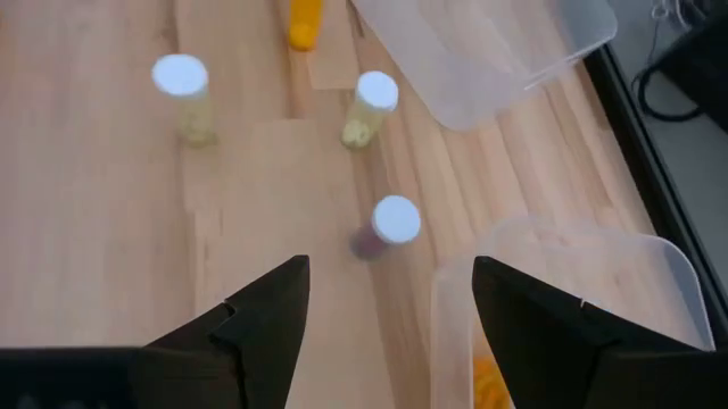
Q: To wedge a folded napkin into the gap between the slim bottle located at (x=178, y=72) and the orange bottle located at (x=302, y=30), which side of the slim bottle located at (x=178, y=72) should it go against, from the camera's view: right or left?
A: Right.
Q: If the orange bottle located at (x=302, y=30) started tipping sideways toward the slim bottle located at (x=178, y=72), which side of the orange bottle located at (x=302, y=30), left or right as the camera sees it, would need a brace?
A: Left.
